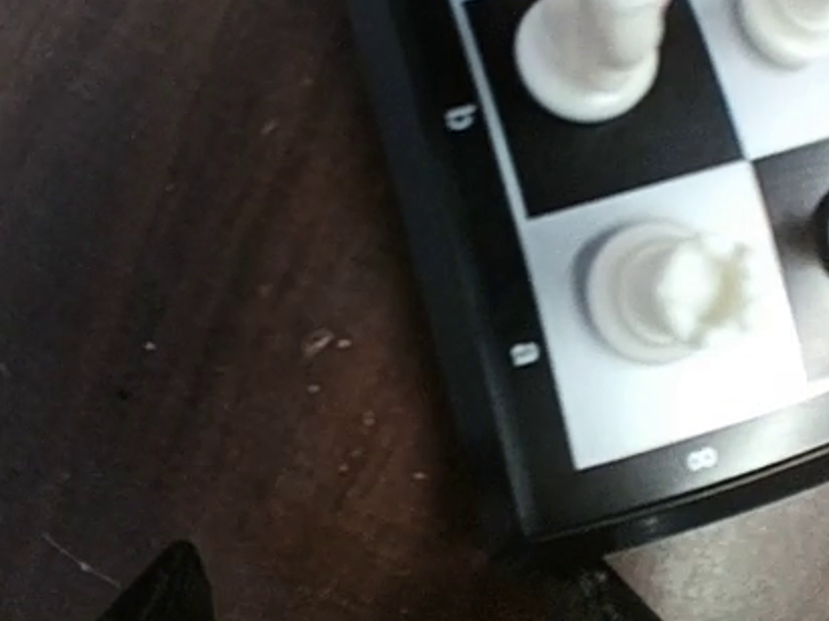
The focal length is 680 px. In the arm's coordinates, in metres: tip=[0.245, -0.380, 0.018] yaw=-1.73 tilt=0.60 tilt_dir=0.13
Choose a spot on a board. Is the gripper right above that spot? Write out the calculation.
Board: at (599, 450)
Where the gripper would land: (387, 566)
Error right in the picture: about 0.031 m
Error up in the picture: about 0.022 m
Picture right, in the arm's axes = (cos(yaw), sin(yaw)) = (cos(-1.73), sin(-1.73)) = (-0.159, -0.987)
Picture up, in the arm's axes = (-sin(yaw), cos(yaw)) = (0.987, -0.159)
Move = error right * picture right + error up * picture up = 0.031 * (-0.159, -0.987) + 0.022 * (0.987, -0.159) = (0.017, -0.034) m
New position = tip + move = (0.245, -0.380) + (0.017, -0.034) = (0.262, -0.414) m
Length of the move = sqrt(0.017^2 + (-0.034)^2) = 0.038 m
Lined up (within 0.02 m)? 0.038 >= 0.02, so no
